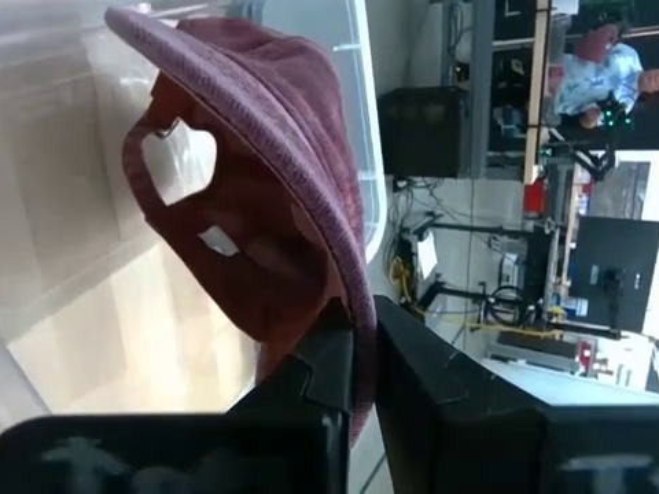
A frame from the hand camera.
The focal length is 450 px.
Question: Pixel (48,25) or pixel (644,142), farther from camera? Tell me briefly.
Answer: It would be pixel (644,142).

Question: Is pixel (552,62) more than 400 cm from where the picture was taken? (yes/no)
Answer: no

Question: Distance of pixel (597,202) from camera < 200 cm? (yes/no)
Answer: no

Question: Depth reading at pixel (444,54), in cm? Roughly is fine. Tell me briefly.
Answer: About 282 cm.

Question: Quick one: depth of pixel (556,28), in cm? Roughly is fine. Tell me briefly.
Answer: It's 246 cm away.

